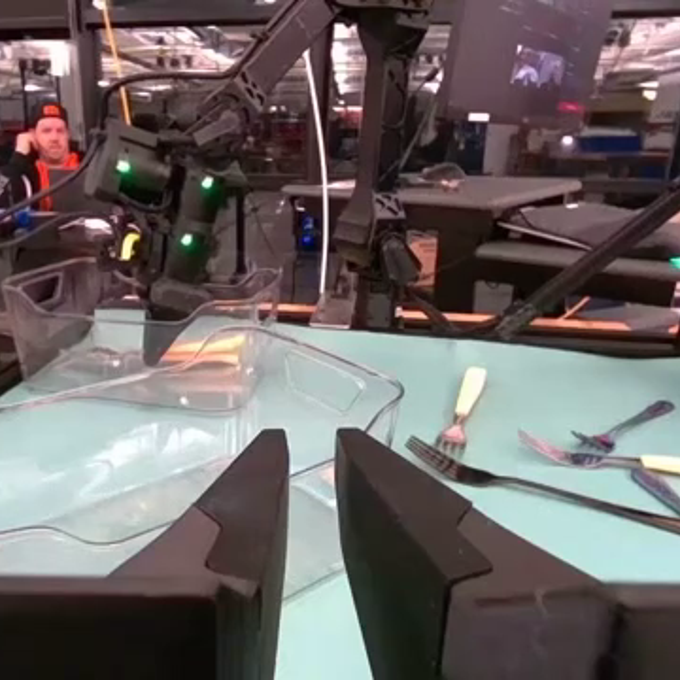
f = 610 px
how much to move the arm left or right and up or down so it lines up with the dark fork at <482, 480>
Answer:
Right by 0.161 metres, down by 0.193 metres.
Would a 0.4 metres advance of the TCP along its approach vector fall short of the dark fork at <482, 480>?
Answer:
No.
